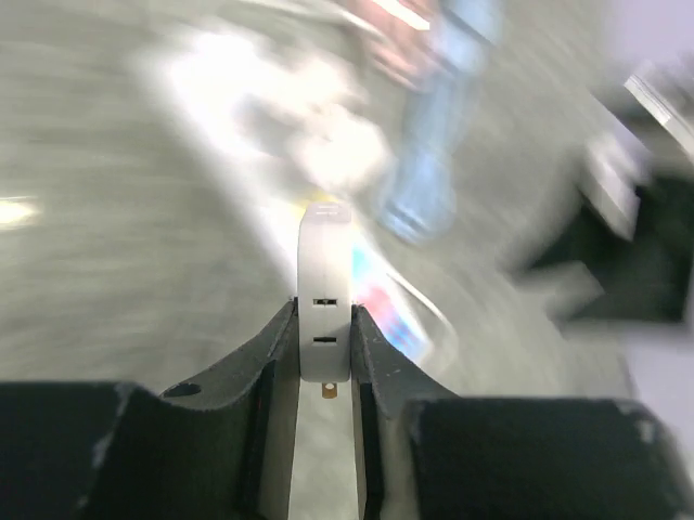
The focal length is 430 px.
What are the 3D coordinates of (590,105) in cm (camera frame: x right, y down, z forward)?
(39.2, -25.2, 67.3)

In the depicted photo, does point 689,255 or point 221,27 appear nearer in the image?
point 689,255

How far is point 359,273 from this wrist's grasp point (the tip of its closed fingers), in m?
0.193

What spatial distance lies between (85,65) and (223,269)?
0.494 feet

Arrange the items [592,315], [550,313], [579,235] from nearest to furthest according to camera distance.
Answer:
1. [592,315]
2. [579,235]
3. [550,313]

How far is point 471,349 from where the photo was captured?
18.91 inches

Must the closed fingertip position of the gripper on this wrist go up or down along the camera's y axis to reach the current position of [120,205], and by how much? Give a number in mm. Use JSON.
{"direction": "up", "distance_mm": 54}

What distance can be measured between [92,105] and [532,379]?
0.564m

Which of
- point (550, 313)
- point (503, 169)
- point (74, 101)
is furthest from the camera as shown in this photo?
point (550, 313)

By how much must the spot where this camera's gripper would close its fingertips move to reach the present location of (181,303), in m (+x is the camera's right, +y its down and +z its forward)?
(-0.105, 0.010, 0.137)

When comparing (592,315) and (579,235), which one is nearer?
(592,315)

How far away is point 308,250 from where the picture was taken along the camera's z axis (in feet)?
0.400

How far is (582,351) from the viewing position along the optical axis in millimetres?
653

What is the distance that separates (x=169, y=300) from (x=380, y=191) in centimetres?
20.9

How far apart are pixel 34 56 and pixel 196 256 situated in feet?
0.474

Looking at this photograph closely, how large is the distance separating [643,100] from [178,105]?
1.042ft

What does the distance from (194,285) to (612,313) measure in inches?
11.01

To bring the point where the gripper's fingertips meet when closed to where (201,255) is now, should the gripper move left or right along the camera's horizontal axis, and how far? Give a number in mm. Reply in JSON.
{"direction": "left", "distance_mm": 94}

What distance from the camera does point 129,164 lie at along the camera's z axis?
0.876ft

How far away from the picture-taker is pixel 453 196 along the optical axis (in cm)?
46.2

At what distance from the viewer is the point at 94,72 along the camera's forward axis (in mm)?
255

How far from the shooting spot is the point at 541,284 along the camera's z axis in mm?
575

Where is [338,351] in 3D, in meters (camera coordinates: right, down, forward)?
(-0.002, 0.021, 0.099)

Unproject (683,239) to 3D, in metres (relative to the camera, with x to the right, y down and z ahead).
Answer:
(0.205, -0.014, 0.255)

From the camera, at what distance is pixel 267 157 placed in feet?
1.068

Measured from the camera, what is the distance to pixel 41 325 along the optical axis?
0.239m

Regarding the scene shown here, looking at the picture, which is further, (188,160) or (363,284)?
(363,284)
